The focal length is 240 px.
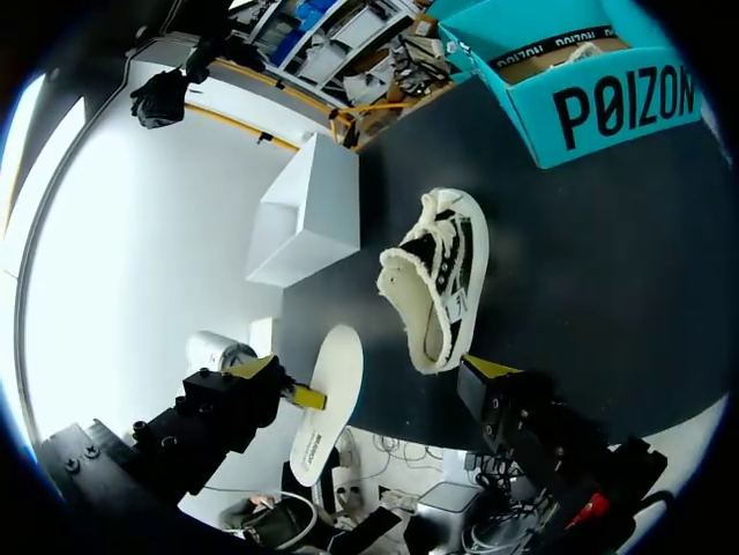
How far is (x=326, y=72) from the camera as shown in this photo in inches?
60.86

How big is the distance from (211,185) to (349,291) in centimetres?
153.6

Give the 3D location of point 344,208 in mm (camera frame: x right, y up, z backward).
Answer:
(-58, 145, -518)

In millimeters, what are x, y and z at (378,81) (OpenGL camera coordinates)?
(67, 1870, -1814)

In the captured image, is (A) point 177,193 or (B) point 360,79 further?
(B) point 360,79

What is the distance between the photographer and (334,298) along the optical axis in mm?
553

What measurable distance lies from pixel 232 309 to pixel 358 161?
4.124ft

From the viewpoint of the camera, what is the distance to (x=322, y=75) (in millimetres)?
1589

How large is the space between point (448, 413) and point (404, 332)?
0.151 metres

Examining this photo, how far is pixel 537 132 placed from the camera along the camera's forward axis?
197 millimetres

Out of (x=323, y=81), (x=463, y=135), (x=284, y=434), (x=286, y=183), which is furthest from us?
(x=323, y=81)

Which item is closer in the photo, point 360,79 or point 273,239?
point 273,239

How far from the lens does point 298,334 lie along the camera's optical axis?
2.132 ft

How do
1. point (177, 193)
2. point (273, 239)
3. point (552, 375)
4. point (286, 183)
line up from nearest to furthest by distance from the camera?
point (552, 375)
point (286, 183)
point (273, 239)
point (177, 193)

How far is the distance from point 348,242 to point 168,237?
137.8 cm

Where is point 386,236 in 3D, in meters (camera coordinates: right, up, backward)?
(0.029, 0.075, -0.470)

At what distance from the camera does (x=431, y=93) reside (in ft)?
4.483

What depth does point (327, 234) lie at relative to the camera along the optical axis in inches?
18.38

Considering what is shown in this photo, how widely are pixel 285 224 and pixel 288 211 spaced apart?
56mm

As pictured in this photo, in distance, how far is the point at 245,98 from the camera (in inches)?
57.55

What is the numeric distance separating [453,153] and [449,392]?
0.395m

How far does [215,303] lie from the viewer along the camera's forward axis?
129.2cm

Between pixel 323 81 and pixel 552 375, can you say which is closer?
pixel 552 375
